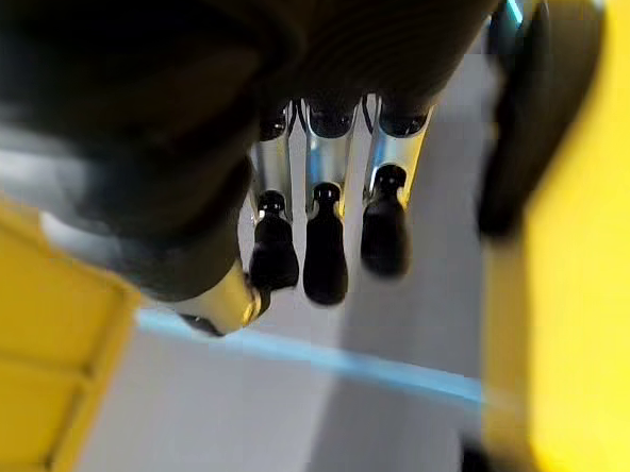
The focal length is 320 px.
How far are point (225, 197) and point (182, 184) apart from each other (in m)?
0.016

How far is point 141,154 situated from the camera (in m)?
0.066

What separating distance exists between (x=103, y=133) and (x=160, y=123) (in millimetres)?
10

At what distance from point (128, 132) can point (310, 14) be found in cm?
4.5

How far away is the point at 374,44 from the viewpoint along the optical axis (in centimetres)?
10.2

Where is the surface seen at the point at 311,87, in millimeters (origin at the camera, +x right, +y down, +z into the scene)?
(-2, -53, 119)

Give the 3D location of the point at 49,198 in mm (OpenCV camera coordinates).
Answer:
(-61, -9, 71)

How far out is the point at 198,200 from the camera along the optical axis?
86 millimetres

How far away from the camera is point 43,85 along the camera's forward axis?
50mm

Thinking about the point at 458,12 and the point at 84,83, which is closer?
the point at 84,83

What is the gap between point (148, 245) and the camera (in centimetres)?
9.1

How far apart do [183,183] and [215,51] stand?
0.031 metres

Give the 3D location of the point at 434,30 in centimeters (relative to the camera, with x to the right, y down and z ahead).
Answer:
(3.3, -5.8, 9.5)

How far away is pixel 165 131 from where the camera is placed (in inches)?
2.62

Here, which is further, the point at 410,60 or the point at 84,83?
the point at 410,60

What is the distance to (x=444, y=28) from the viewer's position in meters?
0.096

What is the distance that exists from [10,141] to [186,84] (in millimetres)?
35

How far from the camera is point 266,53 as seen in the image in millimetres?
72

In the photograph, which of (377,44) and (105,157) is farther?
(377,44)

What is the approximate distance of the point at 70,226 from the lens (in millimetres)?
84

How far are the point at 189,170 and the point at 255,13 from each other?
0.035 metres
